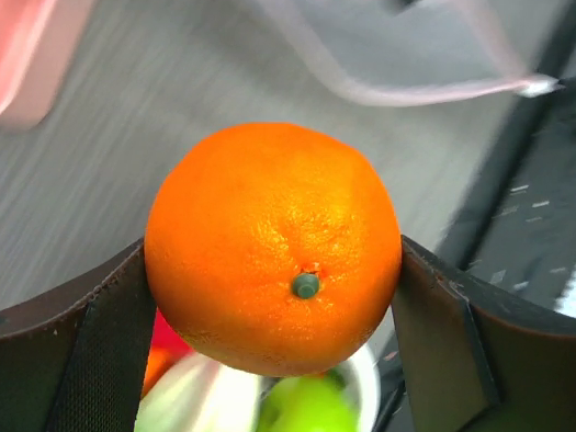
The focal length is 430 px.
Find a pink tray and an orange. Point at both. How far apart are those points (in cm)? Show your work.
Pink tray: at (3, 32), depth ≈ 37.2 cm
Orange: at (272, 246), depth ≈ 10.6 cm
Difference across the image ≈ 28.7 cm
Depth difference = 37.2 − 10.6 = 26.6 cm
Distance = √(difference across the image² + depth difference²) = √(28.7² + 26.6²) = 39.1 cm
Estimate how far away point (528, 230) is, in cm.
44.4
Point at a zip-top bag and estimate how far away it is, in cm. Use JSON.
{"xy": [376, 43], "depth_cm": 43.0}
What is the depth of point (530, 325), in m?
0.070
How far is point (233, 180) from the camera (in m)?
0.111
